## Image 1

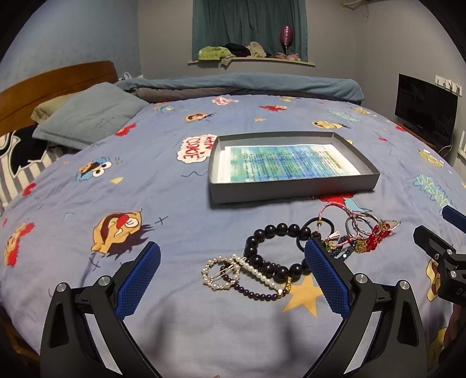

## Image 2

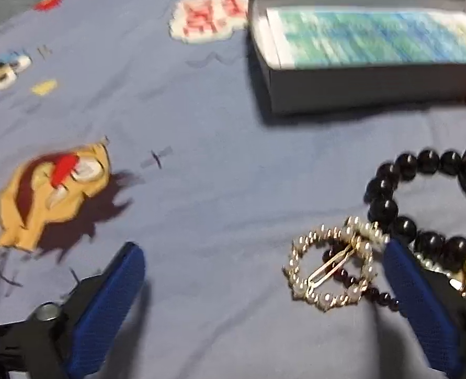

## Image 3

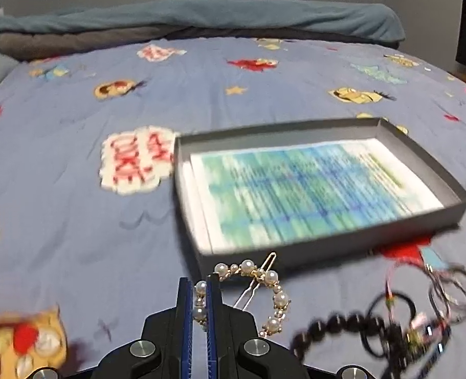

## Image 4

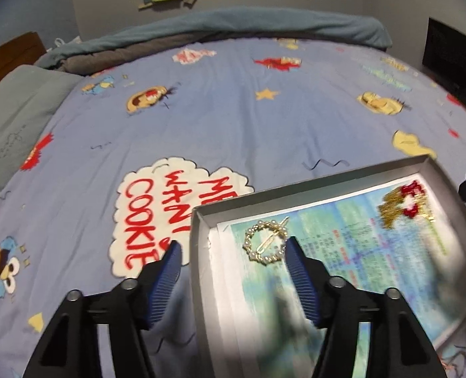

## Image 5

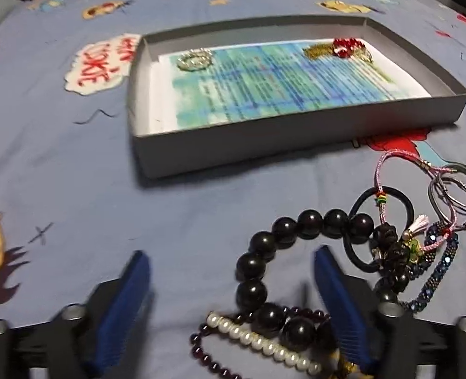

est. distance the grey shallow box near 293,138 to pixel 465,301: 0.15 m
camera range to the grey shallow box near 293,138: 0.18 m
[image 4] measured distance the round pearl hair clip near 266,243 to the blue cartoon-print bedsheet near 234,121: 0.19 m
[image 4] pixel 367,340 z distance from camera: 0.10 m
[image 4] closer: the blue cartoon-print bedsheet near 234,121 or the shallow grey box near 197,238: The shallow grey box
